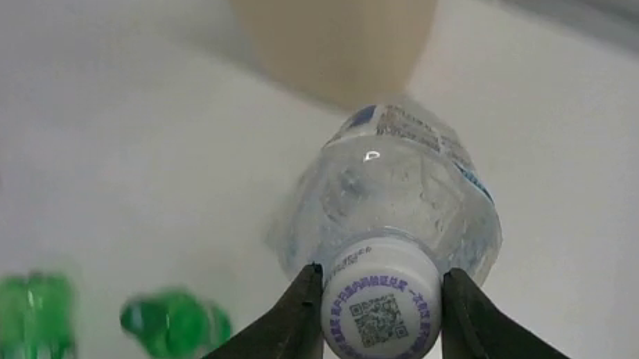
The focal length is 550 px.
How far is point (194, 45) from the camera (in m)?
0.66
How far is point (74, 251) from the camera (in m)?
0.57
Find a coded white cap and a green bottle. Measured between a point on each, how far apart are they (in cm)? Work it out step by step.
Coded white cap: pixel (380, 311), depth ≈ 12.3 cm
Green bottle: pixel (35, 302), depth ≈ 50.7 cm
Difference across the image ≈ 34.3 cm
Depth difference = 50.7 - 12.3 = 38.4 cm
Total distance = √(difference across the image² + depth difference²) = √(34.3² + 38.4²) = 51.5 cm
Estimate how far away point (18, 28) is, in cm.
66.2
